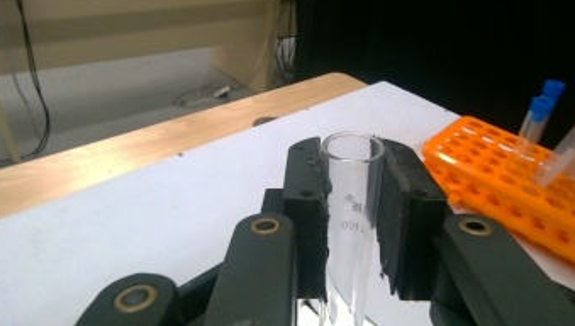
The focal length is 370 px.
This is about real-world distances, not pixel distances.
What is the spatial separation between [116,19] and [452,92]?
1.219m

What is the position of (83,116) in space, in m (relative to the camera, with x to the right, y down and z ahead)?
(-0.889, -0.204, 1.655)

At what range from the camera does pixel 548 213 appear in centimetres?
31.2

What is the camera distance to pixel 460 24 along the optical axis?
3.524 ft

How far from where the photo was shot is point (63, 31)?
1.296 metres

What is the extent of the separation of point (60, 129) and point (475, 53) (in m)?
1.585

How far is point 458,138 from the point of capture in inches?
15.78

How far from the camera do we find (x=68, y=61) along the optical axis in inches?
53.43

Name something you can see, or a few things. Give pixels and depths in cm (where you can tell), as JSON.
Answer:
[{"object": "clear glass tube", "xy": [350, 216]}, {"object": "orange rack", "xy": [545, 191], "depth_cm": 33.5}, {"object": "blue-capped tube", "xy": [540, 118], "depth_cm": 31.4}]

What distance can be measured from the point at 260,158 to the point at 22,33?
121.8 centimetres

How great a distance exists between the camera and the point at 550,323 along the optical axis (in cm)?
4.8

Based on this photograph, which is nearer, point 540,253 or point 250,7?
point 540,253

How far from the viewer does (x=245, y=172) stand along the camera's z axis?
393 millimetres

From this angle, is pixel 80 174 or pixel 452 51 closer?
pixel 80 174

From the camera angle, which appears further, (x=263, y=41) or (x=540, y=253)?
(x=263, y=41)

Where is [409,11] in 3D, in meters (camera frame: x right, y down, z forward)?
(0.413, -0.513, 1.215)

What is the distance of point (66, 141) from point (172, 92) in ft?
1.942

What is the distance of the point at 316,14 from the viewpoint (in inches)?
54.74
